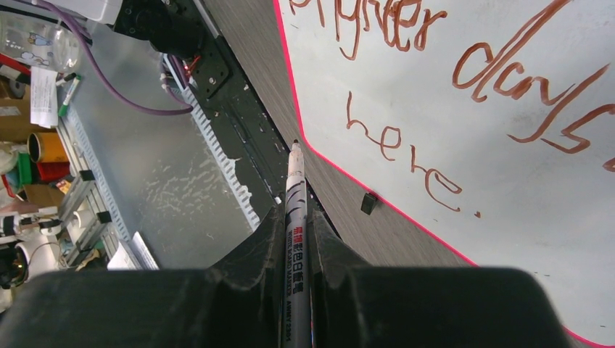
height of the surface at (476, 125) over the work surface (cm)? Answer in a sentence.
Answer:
It's 15.3 cm up.
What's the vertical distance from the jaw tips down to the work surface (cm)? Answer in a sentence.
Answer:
The drop is 25.3 cm.
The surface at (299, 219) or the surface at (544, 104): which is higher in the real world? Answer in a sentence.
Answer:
It's the surface at (299, 219).
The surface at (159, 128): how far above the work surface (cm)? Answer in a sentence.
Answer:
Its height is 0.0 cm.
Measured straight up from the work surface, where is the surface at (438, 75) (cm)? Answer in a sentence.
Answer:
It's 16.7 cm up.
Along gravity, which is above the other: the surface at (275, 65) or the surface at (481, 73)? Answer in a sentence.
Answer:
It's the surface at (481, 73).
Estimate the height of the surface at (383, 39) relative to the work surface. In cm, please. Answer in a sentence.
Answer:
It's 17.1 cm up.
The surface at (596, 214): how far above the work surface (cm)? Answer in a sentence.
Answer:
It's 14.2 cm up.
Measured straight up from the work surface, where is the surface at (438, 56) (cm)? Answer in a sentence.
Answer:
Its height is 17.7 cm.
